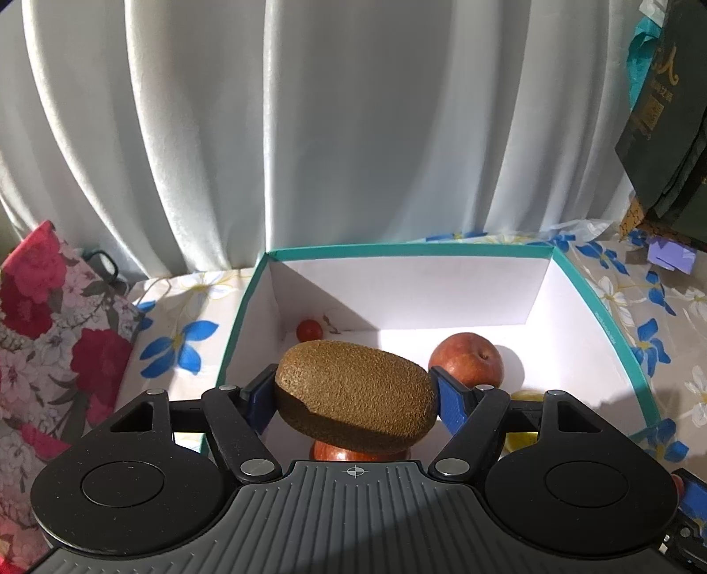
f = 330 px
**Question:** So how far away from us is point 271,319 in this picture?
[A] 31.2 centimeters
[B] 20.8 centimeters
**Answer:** [A]

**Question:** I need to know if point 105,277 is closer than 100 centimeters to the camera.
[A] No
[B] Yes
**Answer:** [B]

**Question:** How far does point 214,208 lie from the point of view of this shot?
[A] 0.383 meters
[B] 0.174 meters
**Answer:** [A]

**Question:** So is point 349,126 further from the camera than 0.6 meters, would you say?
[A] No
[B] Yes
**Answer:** [A]

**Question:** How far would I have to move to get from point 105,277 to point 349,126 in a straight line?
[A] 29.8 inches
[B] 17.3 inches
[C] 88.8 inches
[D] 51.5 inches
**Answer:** [B]

